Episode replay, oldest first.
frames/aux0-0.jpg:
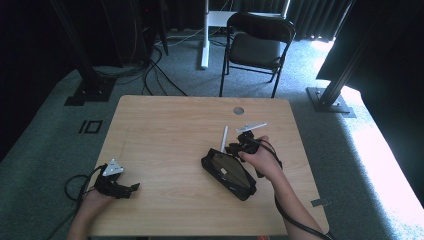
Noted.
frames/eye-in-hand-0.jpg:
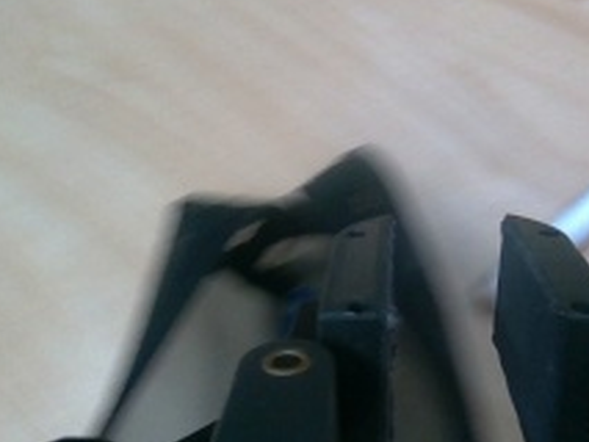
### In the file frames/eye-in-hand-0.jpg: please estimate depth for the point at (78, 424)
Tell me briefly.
I'd say 22.9 cm.

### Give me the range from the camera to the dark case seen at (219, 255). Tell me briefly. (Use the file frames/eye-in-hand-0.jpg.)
About 16.2 cm from the camera.

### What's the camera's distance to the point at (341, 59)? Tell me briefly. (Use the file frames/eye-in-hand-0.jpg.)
It's roughly 27.0 cm from the lens.

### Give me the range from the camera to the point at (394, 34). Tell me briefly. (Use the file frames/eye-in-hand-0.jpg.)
About 26.7 cm.

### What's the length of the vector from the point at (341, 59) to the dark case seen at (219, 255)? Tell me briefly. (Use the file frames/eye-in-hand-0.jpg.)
14.1 cm

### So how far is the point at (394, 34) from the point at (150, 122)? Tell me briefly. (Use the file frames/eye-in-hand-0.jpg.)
Straight line: 11.7 cm.

